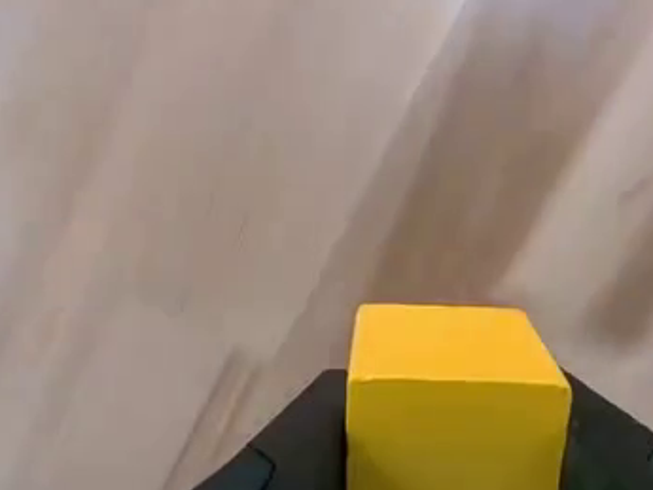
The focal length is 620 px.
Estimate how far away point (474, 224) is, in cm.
15.5
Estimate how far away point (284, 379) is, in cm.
16.3
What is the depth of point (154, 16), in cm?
14.2
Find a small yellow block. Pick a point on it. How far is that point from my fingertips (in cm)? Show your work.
Where the fingertips would meet: pixel (435, 402), depth ≈ 11.0 cm
Small yellow block: pixel (457, 390), depth ≈ 8.0 cm
Forward = object depth - fingertip depth = 8.0 - 11.0 = -3.0 cm
Right of the fingertips ≈ 0.0 cm
Down from the fingertips ≈ -0.7 cm
Straight-line distance = sqrt(forward^2 + right^2 + down^2) = sqrt((-3.0)^2 + 0.0^2 + (-0.7)^2) = 3.1 cm
